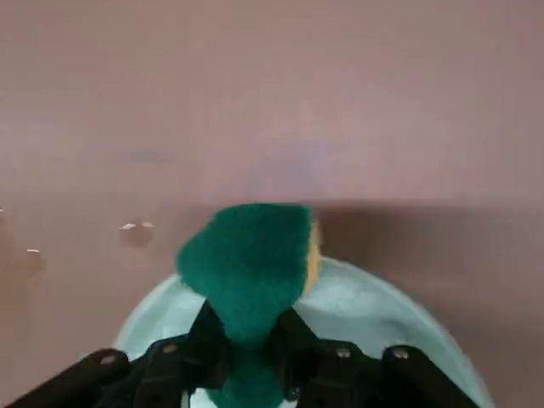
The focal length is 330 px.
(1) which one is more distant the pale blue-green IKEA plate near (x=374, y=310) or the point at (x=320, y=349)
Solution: pale blue-green IKEA plate near (x=374, y=310)
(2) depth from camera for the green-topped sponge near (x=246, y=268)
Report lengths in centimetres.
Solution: 11.4
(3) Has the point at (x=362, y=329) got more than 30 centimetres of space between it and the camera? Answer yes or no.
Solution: no
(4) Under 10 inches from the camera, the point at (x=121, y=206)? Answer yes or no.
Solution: yes
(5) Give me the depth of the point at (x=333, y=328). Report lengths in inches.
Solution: 6.2
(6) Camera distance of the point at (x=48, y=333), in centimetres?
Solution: 19.8
